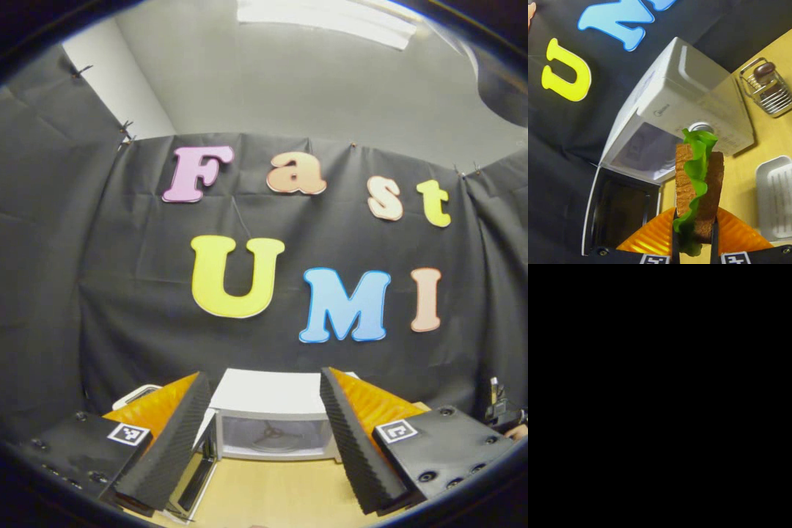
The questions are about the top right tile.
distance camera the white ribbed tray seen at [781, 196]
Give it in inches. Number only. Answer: 8.8
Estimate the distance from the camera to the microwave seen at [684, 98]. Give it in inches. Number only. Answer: 9.8
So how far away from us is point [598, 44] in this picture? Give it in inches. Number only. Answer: 22.0
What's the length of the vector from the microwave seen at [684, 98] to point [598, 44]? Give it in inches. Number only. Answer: 20.7
